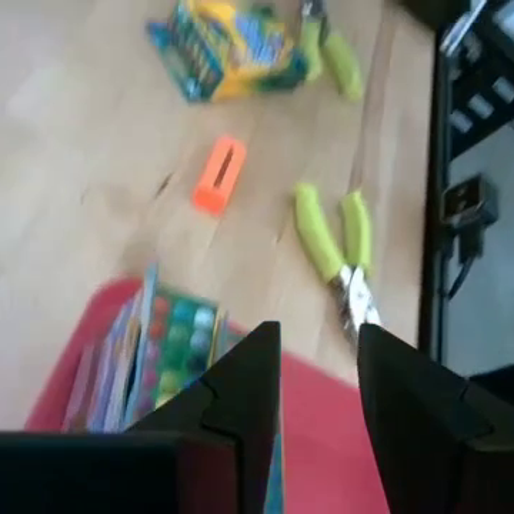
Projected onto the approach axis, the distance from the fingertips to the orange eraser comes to 21.1 centimeters.
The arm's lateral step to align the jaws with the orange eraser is 5.1 centimeters to the left.
